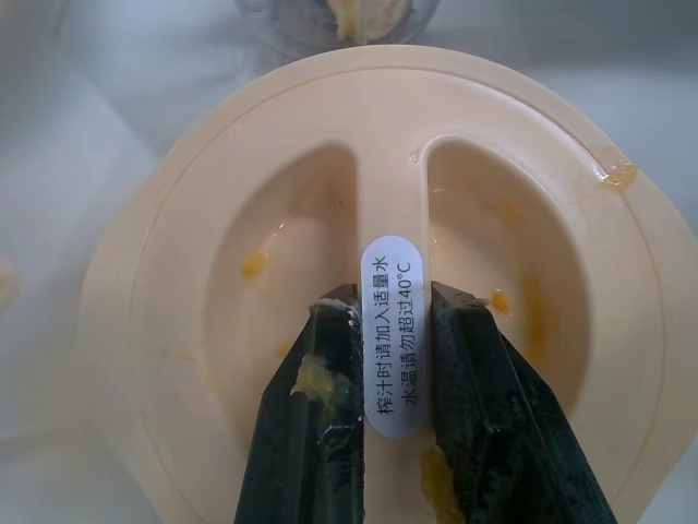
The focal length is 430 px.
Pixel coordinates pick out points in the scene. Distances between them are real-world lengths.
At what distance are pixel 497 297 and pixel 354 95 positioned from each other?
0.066 metres

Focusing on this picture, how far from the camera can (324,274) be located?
117 millimetres

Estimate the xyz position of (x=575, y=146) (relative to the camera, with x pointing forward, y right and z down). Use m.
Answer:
(0.111, 0.059, -0.031)

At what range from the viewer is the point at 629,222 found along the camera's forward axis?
0.348 feet

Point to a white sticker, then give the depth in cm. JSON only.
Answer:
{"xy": [394, 333], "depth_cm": 9.0}

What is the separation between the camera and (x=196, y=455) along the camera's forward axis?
96mm

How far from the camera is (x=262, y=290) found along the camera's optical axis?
0.384 ft

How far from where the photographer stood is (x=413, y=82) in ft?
0.376

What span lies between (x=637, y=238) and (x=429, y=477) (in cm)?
7.7

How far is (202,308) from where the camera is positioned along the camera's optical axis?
0.341ft

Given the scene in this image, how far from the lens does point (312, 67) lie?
0.380 feet

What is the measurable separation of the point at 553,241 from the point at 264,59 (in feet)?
0.625

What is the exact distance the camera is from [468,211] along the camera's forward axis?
12.0 centimetres

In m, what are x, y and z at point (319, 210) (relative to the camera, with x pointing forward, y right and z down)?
(0.121, -0.009, -0.015)
